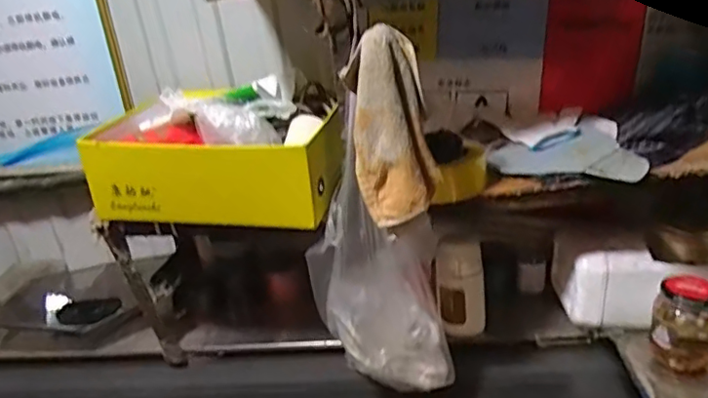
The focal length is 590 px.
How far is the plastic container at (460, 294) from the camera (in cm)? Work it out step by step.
Opposite edges: (458, 241), (462, 337)
Physical span ≈ 15.0 cm
Span in pixels = √((462 - 458)² + (337 - 241)²) = 96 px
Distance = focal length × physical span / span in pixels = 590 × 15.0 / 96 = 92.2 cm
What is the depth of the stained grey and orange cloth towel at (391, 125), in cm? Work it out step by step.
Opposite edges: (368, 29), (407, 221)
Physical span ≈ 22.9 cm
Span in pixels = √((407 - 368)² + (221 - 29)²) = 196 px
Distance = focal length × physical span / span in pixels = 590 × 22.9 / 196 = 68.9 cm
